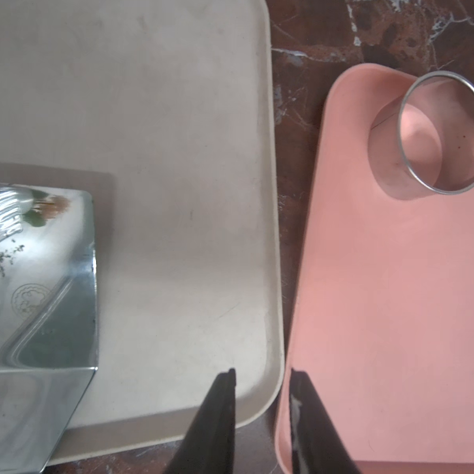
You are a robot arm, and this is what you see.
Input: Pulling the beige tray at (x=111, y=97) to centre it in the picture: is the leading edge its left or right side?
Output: Right.
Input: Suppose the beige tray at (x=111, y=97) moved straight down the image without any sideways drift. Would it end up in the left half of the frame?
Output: Yes.
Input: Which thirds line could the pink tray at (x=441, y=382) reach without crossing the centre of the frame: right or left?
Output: Right.
